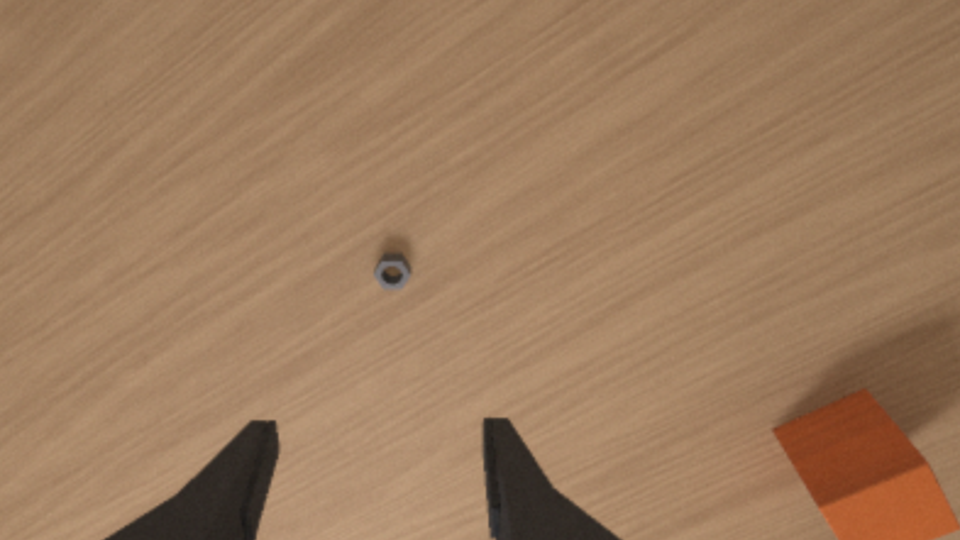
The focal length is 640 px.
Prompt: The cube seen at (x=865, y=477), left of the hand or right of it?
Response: Easy: right.

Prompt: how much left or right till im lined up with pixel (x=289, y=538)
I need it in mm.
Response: Probably 64 millimetres left.

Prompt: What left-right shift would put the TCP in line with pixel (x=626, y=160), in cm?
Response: Around 8.3 centimetres right.

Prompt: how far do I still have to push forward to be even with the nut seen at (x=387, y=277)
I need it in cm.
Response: Approx. 11.2 centimetres.

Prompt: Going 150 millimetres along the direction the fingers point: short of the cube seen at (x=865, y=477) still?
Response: No.

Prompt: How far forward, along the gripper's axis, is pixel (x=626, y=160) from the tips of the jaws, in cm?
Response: That'd be 11.2 centimetres.

